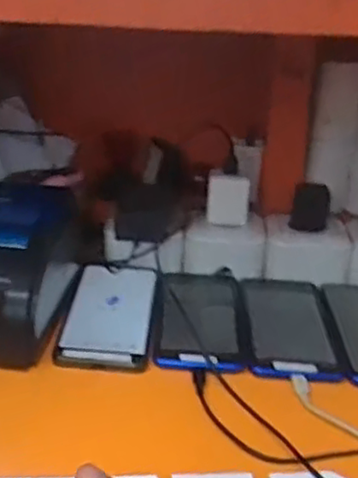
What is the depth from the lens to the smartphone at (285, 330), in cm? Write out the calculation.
Opposite edges: (250, 368), (342, 369)
True size across the view ≈ 8.2 cm
Size in the image = sqrt((342 - 250)^2 + (369 - 368)^2) = 92 px
Focal length ≈ 680 px
Depth = focal length * true size / size in the image = 680 * 8.2 / 92 = 60.6 cm
